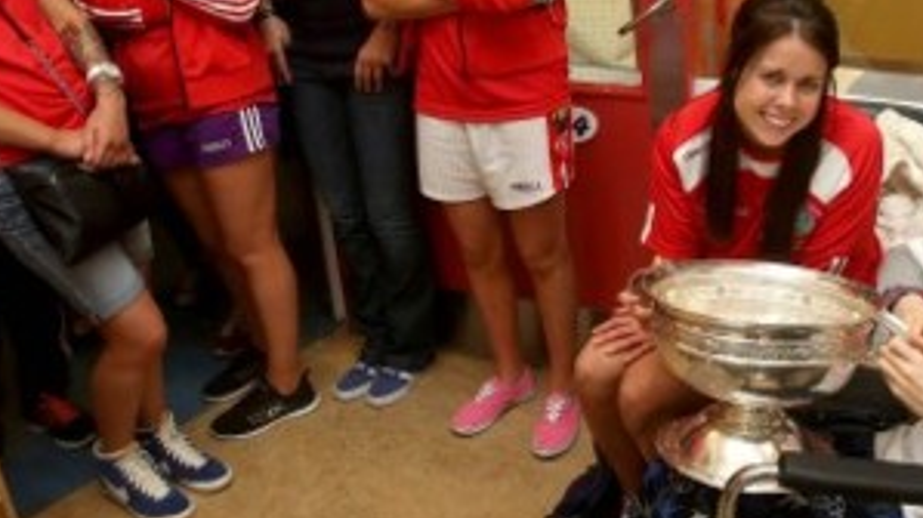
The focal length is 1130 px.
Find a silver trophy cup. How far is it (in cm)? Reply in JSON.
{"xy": [751, 353], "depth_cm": 156.6}
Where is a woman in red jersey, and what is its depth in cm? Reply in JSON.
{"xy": [483, 35], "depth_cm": 234.5}
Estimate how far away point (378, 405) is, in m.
2.87
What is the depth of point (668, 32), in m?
2.56
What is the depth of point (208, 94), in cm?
241.0
